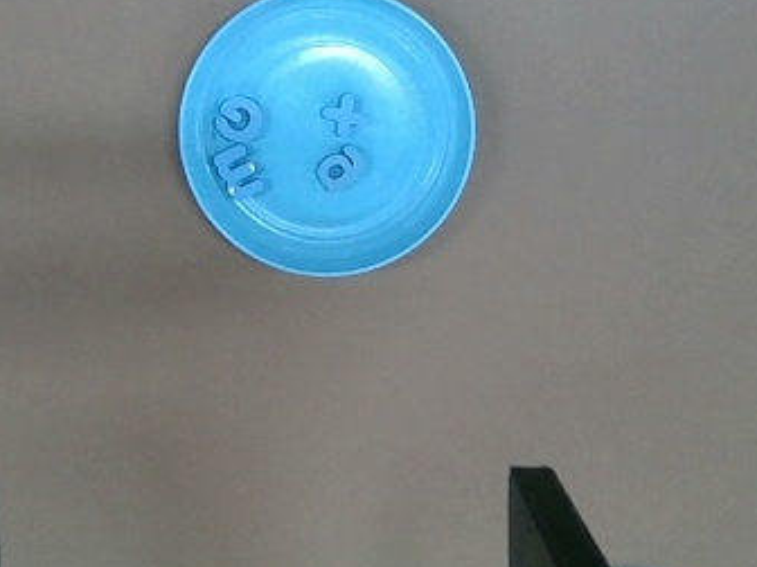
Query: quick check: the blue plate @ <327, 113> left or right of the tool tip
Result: right
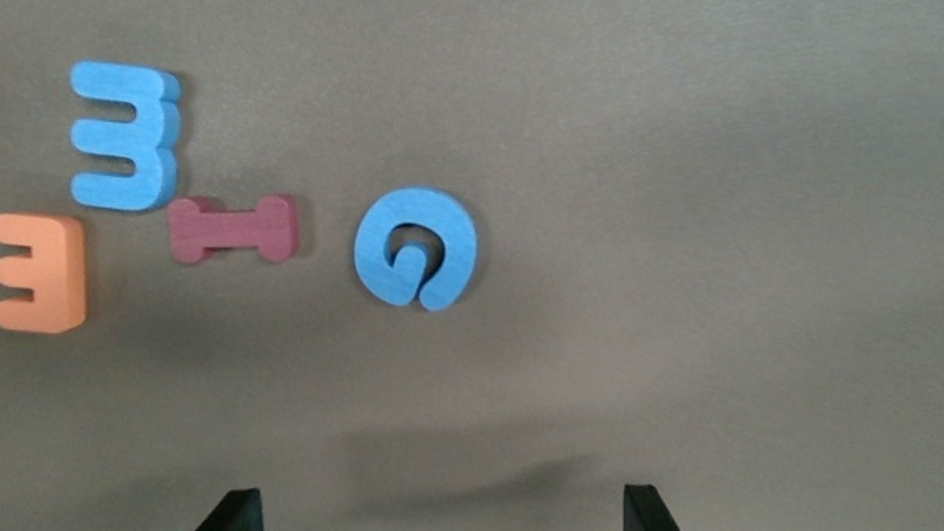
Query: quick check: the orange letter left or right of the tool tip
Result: left
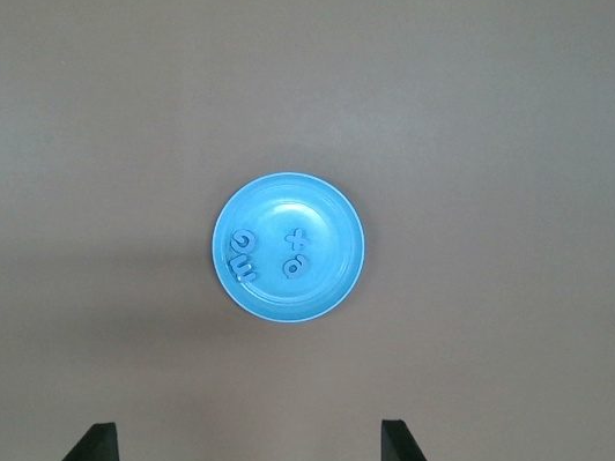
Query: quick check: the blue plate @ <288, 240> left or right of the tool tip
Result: right
